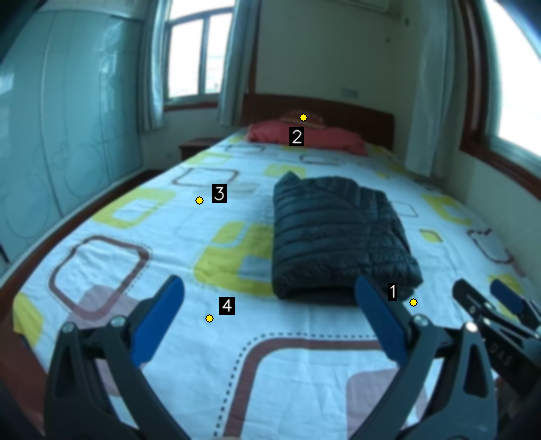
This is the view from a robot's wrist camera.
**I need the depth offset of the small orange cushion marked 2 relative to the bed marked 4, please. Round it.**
45in.

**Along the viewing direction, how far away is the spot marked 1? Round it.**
12in.

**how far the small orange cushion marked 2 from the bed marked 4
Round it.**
60in.

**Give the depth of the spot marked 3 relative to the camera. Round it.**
24in.

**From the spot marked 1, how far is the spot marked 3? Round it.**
24in.

